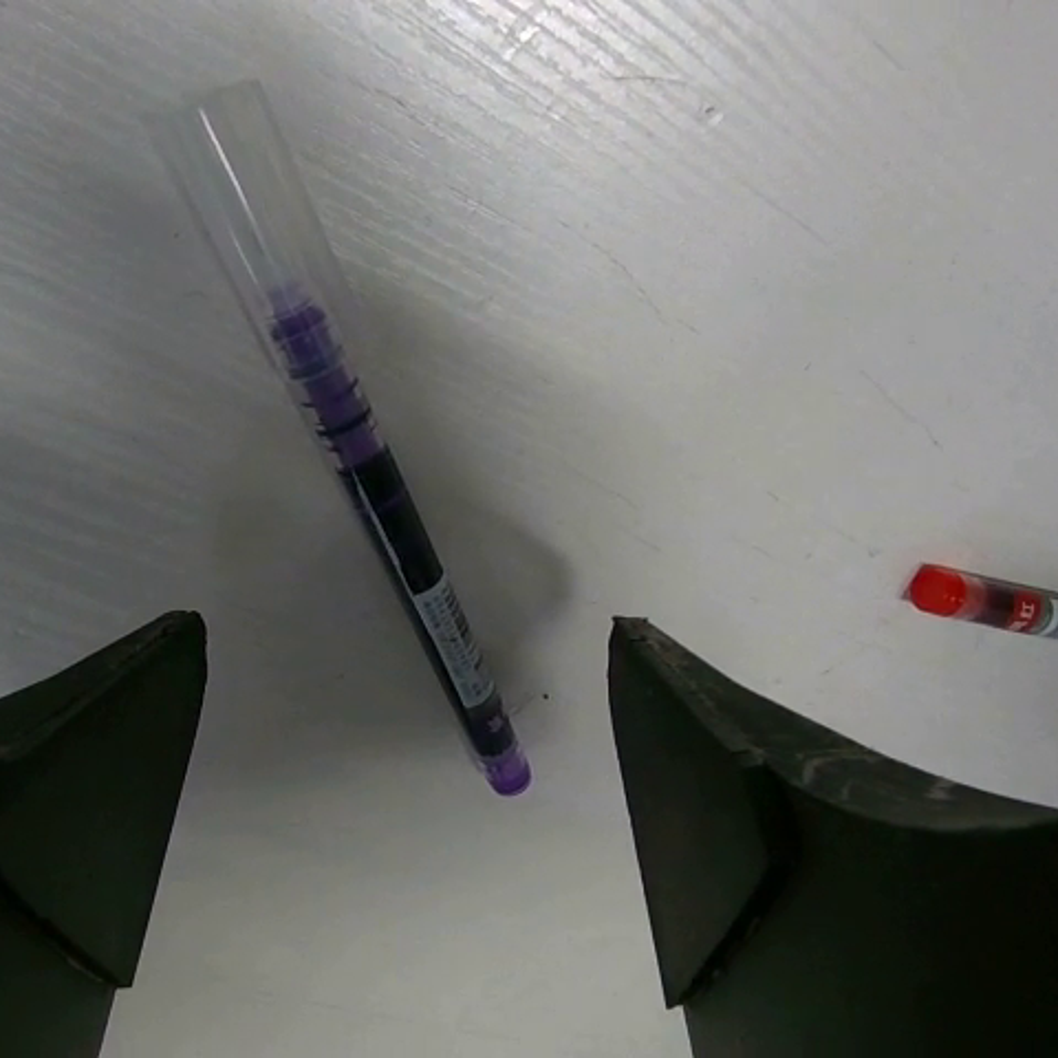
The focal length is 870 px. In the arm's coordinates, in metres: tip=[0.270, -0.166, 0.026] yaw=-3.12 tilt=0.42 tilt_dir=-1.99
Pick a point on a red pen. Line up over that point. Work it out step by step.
Red pen: pixel (946, 594)
Where the gripper would land: (394, 606)
Offset right in the image: about 0.113 m
Offset up in the image: about -0.007 m
Image right, in the arm's axes = (cos(yaw), sin(yaw)) = (cos(-3.12), sin(-3.12)) = (-1.000, -0.022)
Image up, in the arm's axes = (-sin(yaw), cos(yaw)) = (0.022, -1.000)
Move = offset right * image right + offset up * image up = 0.113 * (-1.000, -0.022) + (-0.007) * (0.022, -1.000) = (-0.113, 0.005) m
Target = tip + move = (0.270, -0.166) + (-0.113, 0.005) = (0.157, -0.161) m
Distance to move = sqrt((-0.113)^2 + 0.005^2) = 0.113 m
Lined up to begin with (within 0.02 m)? 0.113 >= 0.02, so no
